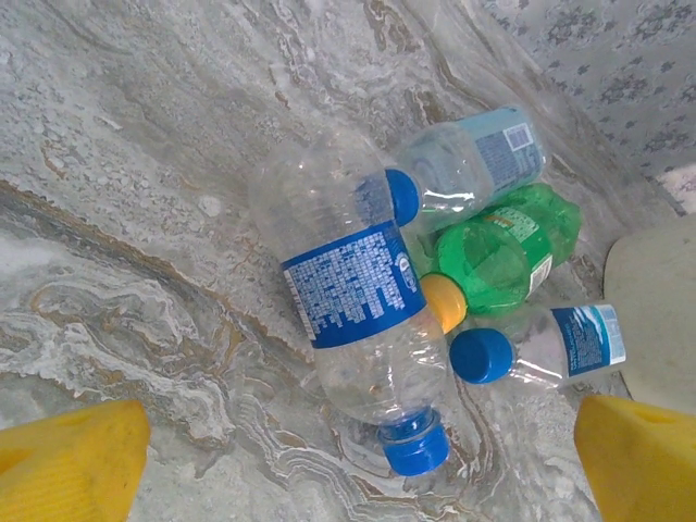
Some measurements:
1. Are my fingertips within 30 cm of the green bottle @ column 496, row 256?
Yes.
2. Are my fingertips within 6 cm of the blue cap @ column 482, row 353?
No.
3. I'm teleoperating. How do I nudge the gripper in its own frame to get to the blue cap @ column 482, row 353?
6.7 cm to the right, 7.3 cm down and 11.8 cm forward.
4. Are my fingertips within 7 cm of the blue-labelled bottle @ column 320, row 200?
No.
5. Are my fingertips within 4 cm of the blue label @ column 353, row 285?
No.
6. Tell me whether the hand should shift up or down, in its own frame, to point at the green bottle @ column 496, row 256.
Down.
